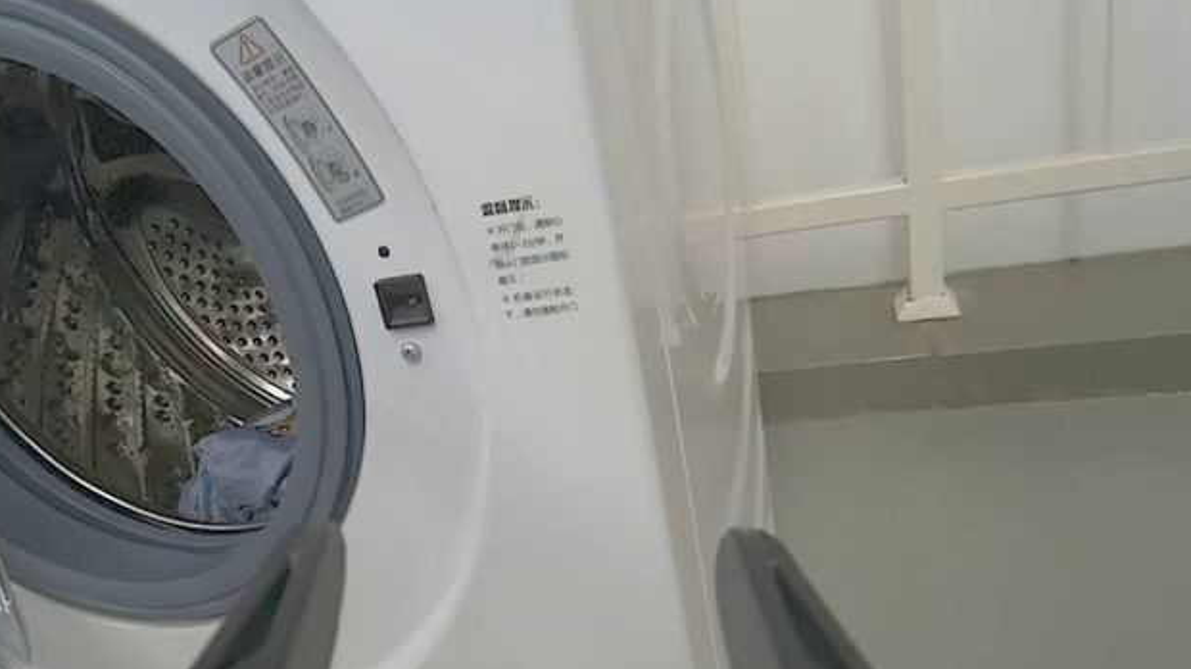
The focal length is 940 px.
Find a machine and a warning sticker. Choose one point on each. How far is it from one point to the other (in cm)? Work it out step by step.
Machine: at (171, 27), depth ≈ 36.0 cm
Warning sticker: at (248, 50), depth ≈ 35.6 cm
Difference in the image plane ≈ 3.3 cm
Depth difference = 36.0 − 35.6 = 0.4 cm
Distance = √(difference in the image plane² + depth difference²) = √(3.3² + 0.4²) = 3.3 cm
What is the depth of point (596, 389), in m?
0.365
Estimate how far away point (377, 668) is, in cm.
47.9
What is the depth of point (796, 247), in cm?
115.8
